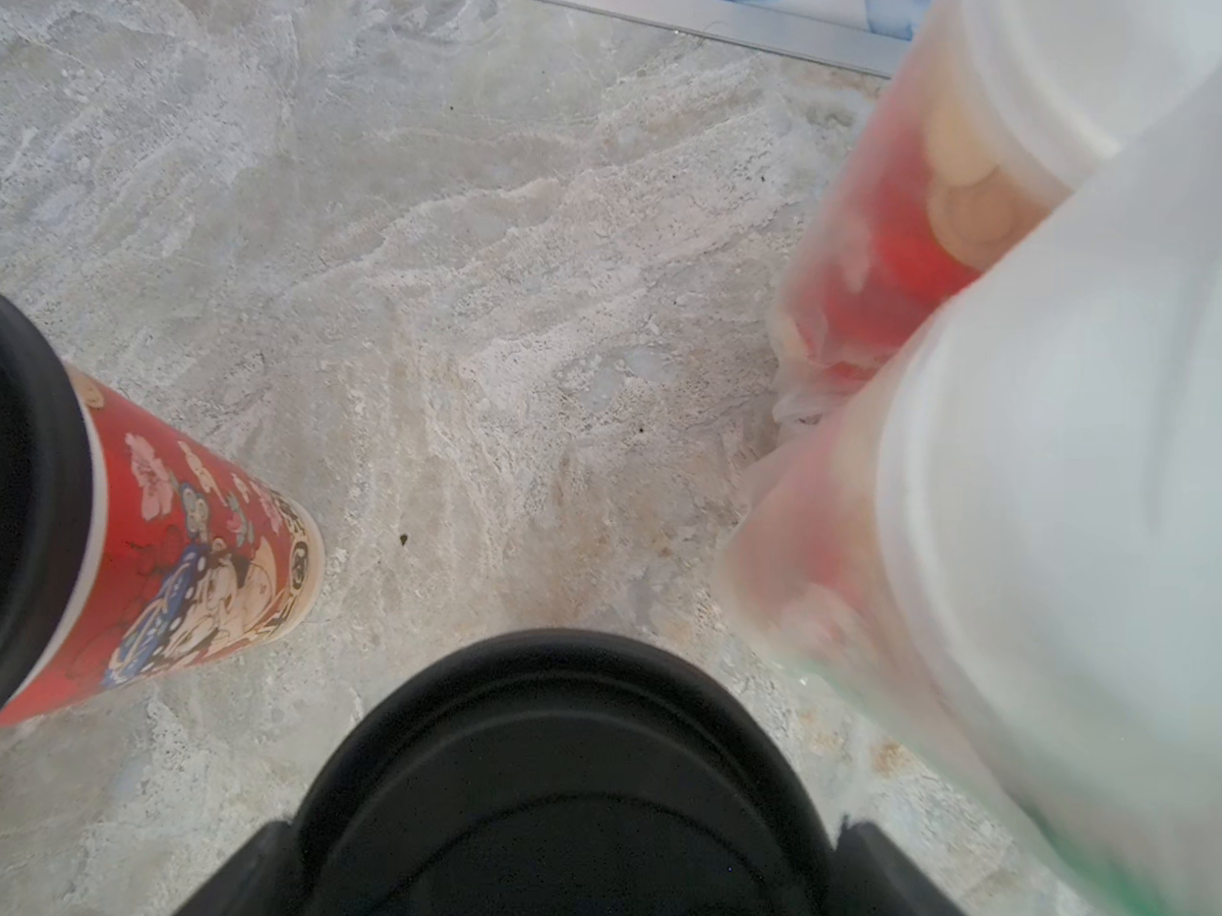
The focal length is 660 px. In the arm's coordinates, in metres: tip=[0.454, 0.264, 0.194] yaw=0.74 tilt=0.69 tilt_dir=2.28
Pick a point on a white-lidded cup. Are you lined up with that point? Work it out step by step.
White-lidded cup: at (1160, 505)
Where the gripper would land if it went straight down: (586, 859)
Offset right in the image ≈ 0.064 m
Offset up in the image ≈ 0.043 m
Image right, in the arm's axes = (cos(yaw), sin(yaw)) = (cos(0.74), sin(0.74)) = (0.738, 0.674)
Image up, in the arm's axes = (-sin(yaw), cos(yaw)) = (-0.674, 0.738)
Move = offset right × image right + offset up × image up = 0.064 × (0.738, 0.674) + 0.043 × (-0.674, 0.738) = (0.018, 0.075) m
Goal = tip + move = (0.454, 0.264) + (0.018, 0.075) = (0.472, 0.339) m
Distance to move = √(0.018² + 0.075²) = 0.077 m
Lined up (within 0.02 m)? 0.077 ≥ 0.02, so no
